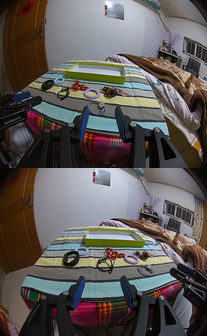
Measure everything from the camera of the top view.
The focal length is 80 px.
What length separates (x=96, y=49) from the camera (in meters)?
1.44

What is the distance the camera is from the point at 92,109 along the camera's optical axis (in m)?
0.21

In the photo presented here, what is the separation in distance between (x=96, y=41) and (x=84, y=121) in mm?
1528

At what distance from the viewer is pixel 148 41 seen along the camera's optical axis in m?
1.71

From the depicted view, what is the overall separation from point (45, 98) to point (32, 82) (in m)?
0.20

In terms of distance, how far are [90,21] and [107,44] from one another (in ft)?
1.80

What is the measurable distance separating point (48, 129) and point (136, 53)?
2047mm

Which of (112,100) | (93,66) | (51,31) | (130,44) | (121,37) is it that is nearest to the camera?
(112,100)

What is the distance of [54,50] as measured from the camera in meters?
1.20

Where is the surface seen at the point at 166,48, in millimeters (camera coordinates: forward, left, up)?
(1813, -1911, 1108)

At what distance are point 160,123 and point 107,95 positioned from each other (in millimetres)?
190

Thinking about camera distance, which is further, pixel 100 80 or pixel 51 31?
pixel 51 31

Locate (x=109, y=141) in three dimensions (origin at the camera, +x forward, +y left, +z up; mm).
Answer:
(136, -12, -113)

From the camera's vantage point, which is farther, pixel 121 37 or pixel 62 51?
pixel 121 37

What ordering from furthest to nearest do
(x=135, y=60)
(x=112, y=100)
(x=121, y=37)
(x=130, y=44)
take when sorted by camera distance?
1. (x=130, y=44)
2. (x=121, y=37)
3. (x=135, y=60)
4. (x=112, y=100)

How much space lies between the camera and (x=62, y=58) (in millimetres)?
1319

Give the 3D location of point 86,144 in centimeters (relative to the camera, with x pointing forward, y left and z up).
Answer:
(13.5, 3.4, -12.3)

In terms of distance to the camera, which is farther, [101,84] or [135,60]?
[135,60]

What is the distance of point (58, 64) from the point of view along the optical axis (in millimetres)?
1343

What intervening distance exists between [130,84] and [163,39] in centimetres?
274.1

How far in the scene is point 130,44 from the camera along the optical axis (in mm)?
1601

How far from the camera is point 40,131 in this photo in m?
0.15

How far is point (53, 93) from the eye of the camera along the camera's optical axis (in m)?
0.26
